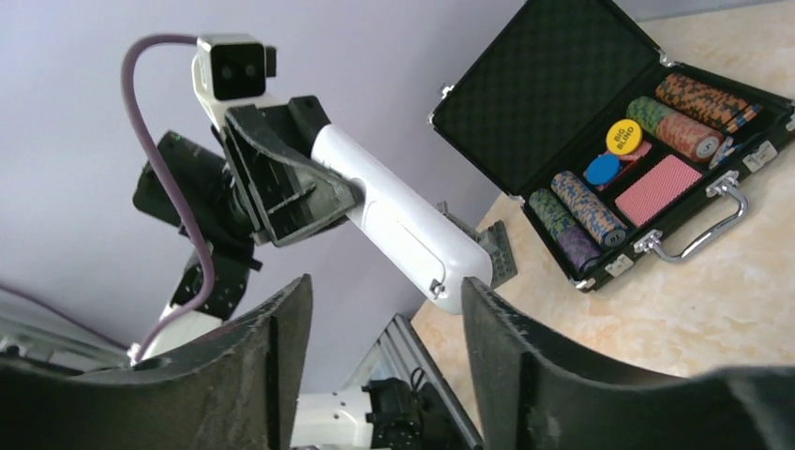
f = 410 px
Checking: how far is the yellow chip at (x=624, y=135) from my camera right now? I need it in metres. Roughly 0.575 metres from the viewpoint.
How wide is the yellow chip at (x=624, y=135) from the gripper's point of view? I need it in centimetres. 4.6 centimetres or so.
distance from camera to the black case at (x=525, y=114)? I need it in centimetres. About 64.8 centimetres from the camera.
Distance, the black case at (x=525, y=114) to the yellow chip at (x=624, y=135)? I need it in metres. I'd say 0.149 metres.
